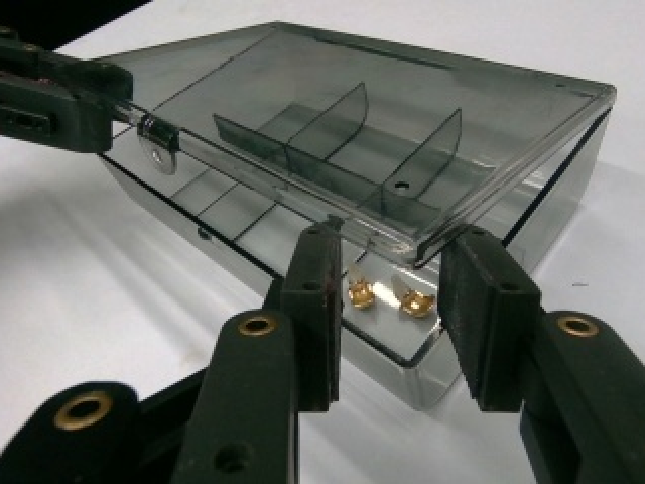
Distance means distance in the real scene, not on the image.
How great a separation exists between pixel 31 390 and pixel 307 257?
0.540ft

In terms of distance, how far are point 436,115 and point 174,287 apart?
14.5cm

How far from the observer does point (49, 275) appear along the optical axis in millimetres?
229

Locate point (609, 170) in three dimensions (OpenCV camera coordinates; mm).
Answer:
(127, -32, 183)

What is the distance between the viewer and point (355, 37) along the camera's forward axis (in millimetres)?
221

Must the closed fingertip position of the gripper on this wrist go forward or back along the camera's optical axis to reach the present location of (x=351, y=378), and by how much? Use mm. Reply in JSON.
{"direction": "forward", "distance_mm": 42}

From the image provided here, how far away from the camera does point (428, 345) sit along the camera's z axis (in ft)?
0.340

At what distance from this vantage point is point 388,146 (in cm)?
22.8

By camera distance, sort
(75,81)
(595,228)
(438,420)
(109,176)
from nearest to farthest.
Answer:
1. (438,420)
2. (595,228)
3. (75,81)
4. (109,176)

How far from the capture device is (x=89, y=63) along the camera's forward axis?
0.203 meters

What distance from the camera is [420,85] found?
200 mm

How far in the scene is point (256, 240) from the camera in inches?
8.13

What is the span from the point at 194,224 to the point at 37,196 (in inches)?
6.96

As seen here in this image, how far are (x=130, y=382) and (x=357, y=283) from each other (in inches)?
3.80

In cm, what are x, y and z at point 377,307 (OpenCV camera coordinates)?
(2.1, 2.5, 16.6)

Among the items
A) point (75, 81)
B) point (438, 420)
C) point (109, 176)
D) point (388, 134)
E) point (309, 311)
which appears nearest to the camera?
point (309, 311)

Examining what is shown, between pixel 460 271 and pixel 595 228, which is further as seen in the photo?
pixel 595 228

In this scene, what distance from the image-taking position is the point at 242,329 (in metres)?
0.068

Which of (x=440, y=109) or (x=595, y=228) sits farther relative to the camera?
(x=440, y=109)

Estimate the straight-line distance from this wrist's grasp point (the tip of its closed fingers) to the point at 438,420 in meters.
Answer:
0.059

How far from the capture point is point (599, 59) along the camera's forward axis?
0.778 ft

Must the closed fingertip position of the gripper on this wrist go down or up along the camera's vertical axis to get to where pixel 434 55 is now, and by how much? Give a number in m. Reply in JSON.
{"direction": "up", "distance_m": 0.089}

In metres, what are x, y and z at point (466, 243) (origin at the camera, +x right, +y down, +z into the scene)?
(0.029, 0.000, 0.087)

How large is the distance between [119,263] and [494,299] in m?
0.199

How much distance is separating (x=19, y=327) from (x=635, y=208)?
0.274 metres

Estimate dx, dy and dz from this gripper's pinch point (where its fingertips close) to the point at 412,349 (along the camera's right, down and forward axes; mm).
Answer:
(14, 31, 41)
